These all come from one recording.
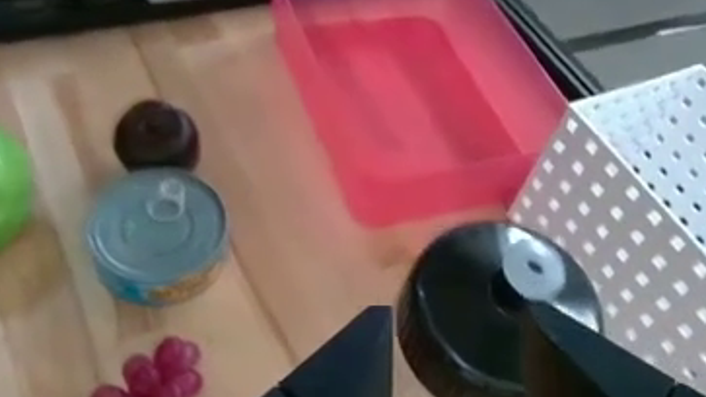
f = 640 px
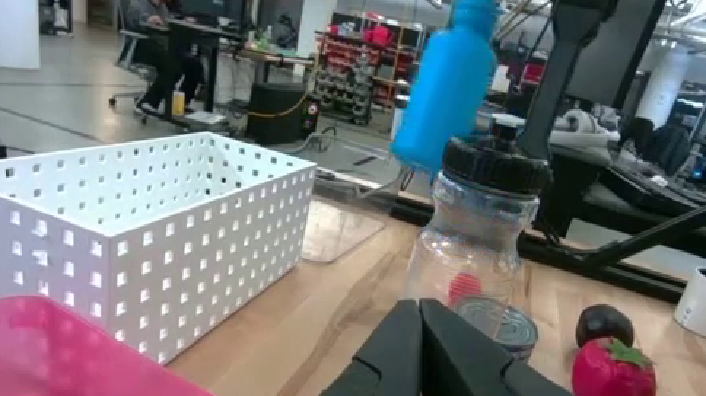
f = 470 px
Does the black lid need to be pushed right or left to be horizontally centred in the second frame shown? Left.
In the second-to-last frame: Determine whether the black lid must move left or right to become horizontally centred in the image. Left.
